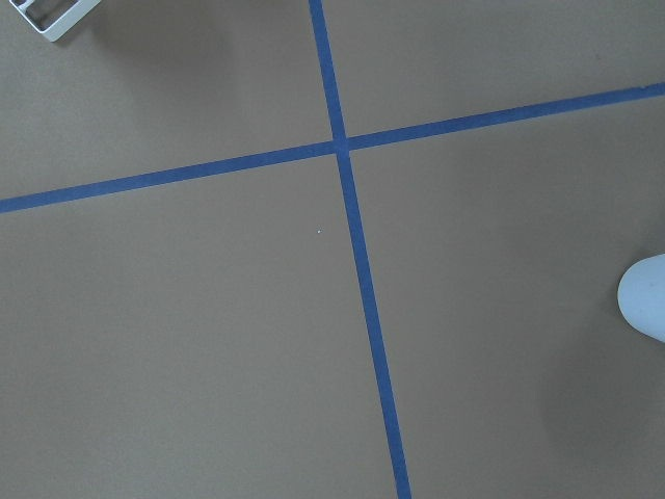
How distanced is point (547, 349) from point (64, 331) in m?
0.363

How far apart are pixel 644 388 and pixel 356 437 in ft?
0.717

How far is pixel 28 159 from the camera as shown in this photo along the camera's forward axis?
0.369 meters

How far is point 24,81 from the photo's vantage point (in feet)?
1.215

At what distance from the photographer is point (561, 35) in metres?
0.368

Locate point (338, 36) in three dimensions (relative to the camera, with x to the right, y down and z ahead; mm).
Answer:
(4, -165, 369)

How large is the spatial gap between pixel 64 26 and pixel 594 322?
0.459 metres

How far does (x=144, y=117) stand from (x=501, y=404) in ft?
1.135

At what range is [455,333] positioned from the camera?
363 millimetres

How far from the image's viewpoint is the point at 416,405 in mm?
362

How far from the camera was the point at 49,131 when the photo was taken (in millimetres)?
369

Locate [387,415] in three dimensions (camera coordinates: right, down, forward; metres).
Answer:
(0.040, 0.122, 0.362)

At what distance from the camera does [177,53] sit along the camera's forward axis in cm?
37.0

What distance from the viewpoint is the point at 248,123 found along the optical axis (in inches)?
14.49

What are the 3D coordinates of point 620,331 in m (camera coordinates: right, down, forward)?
(0.216, 0.059, 0.361)

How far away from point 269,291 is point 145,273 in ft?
0.310

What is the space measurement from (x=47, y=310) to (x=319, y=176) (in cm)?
23.0

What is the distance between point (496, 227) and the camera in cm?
36.4
